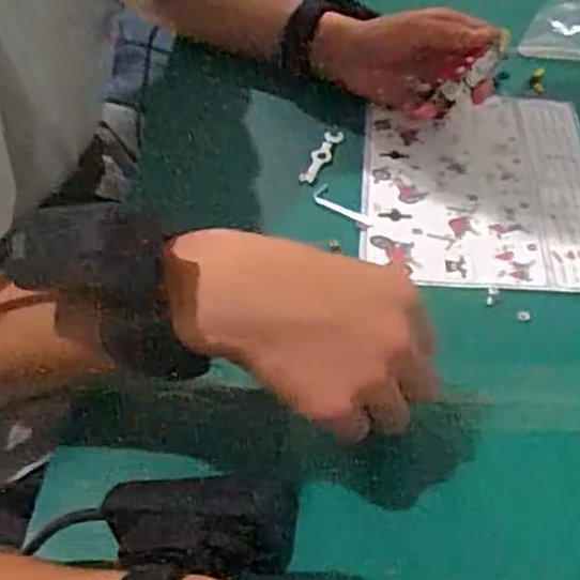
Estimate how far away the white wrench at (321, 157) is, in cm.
58.0
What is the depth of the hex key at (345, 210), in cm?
53.9
